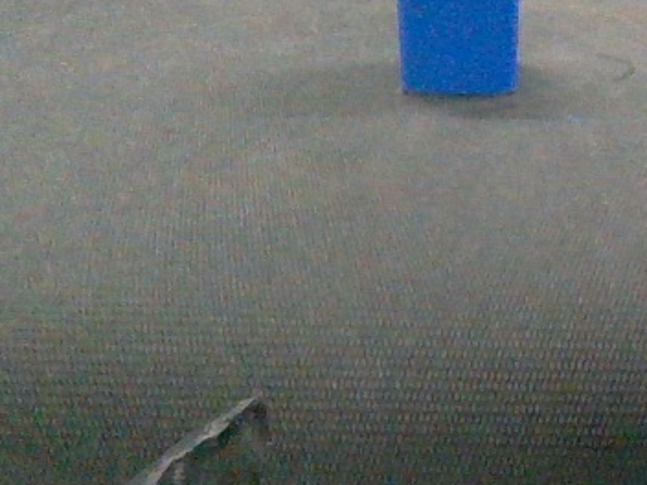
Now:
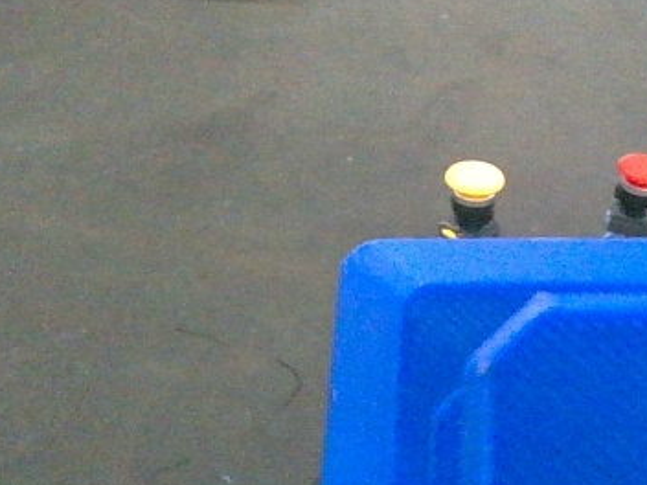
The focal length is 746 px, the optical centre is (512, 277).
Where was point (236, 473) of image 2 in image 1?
[583, 112]
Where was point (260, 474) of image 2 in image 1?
[616, 114]
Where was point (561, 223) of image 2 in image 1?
out of view
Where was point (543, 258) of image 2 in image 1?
moved
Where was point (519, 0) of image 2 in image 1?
out of view
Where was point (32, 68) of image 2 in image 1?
out of view
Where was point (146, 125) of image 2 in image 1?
out of view
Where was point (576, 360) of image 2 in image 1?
moved
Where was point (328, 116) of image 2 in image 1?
out of view
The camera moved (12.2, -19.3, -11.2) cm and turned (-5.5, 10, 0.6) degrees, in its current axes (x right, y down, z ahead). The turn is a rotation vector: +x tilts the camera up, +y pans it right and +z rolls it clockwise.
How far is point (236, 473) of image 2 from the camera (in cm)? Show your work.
Same point in image 1: (583, 112)
Lens distortion: small
Without the rotation = (583, 112) rotated by (5.5, -10, -0.6) degrees = (450, 35)
Shift in y = 35 − 473 = -438 px
Pixels from centre = 35 − 277 = -242 px
Depth = (focal length × move down − pixels from centre × move ahead) ÷ shift = (746 × (-19.3) − (-242) × (-11.2)) ÷ (-438) = (-14397.8 − 2710.4) ÷ (-438) = -17108.2 ÷ (-438) = 39.1 cm
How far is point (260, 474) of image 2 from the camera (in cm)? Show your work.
Same point in image 1: (616, 114)
Lens distortion: small
Without the rotation = (616, 114) rotated by (5.5, -10, -0.6) degrees = (484, 38)
Shift in y = 38 − 474 = -436 px
Pixels from centre = 38 − 277 = -239 px
Depth = (focal length × move down − pixels from centre × move ahead) ÷ shift = (746 × (-19.3) − (-239) × (-11.2)) ÷ (-436) = (-14397.8 − 2676.8) ÷ (-436) = -17074.6 ÷ (-436) = 39.2 cm
